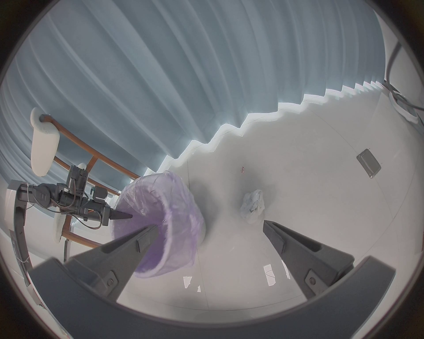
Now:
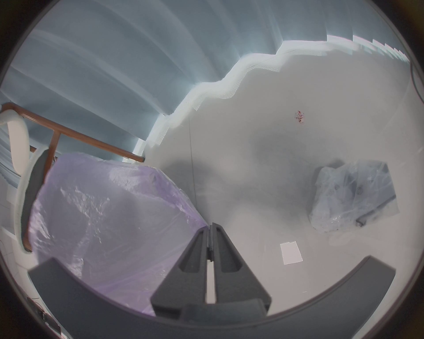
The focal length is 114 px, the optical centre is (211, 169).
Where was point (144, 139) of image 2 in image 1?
[155, 171]
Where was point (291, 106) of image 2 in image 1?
[240, 163]
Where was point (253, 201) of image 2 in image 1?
[218, 207]
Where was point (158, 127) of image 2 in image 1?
[164, 163]
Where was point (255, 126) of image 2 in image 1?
[222, 173]
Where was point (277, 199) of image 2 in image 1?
[228, 205]
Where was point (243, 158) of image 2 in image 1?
[215, 188]
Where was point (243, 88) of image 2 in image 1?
[219, 148]
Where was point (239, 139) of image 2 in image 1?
[214, 179]
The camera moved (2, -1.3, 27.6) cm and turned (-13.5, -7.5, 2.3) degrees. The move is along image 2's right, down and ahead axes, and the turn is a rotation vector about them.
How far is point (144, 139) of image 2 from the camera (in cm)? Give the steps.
Same point in image 1: (155, 171)
Lens distortion: too large to triangulate
Estimated depth ≈ 46.5 cm
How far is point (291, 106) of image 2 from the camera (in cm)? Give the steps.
Same point in image 1: (240, 163)
Lens distortion: too large to triangulate
Estimated depth ≈ 19.9 cm
